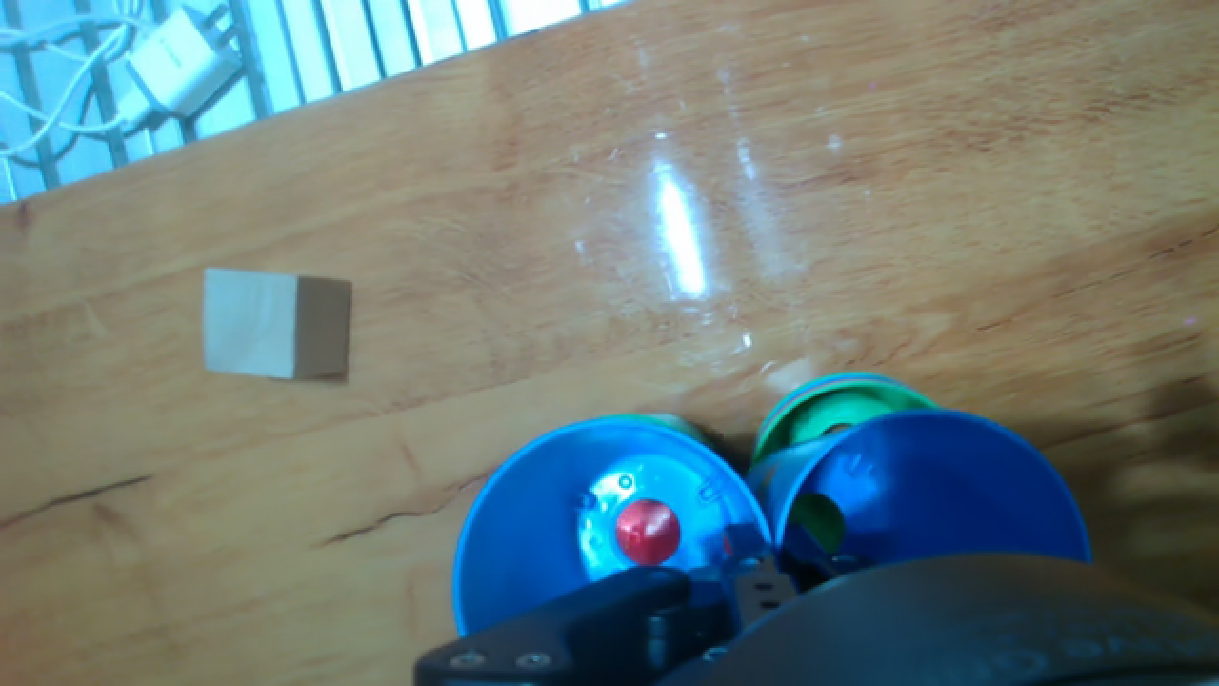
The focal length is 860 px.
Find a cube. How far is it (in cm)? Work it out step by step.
Pixel: (277, 315)
Edge pixels: (270, 375), (279, 275)
Size in the image = √((279 - 270)² + (375 - 275)²) = 100 px
Physical size ≈ 4.7 cm
Distance = focal length · physical size / size in the image = 860 · 4.7 / 100 = 40.4 cm
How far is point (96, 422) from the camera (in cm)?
48.0
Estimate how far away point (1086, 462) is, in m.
0.393
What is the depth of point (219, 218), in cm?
46.2
